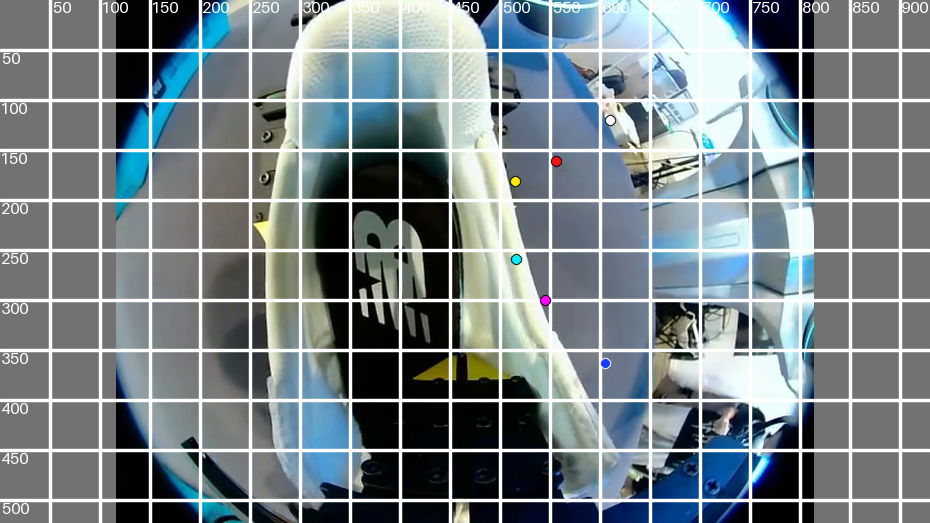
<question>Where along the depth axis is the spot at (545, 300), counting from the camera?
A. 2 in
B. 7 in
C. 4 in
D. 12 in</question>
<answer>B.</answer>
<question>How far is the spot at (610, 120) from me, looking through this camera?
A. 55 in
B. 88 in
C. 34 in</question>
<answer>A.</answer>
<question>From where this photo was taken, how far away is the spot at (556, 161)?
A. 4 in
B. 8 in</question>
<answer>B.</answer>
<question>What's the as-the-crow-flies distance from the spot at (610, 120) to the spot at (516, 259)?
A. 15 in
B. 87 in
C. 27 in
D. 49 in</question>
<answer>B.</answer>
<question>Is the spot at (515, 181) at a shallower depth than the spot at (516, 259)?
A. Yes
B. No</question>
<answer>B.</answer>
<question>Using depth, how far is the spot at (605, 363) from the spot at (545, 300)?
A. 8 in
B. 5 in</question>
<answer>B.</answer>
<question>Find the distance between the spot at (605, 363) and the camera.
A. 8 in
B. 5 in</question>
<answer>A.</answer>
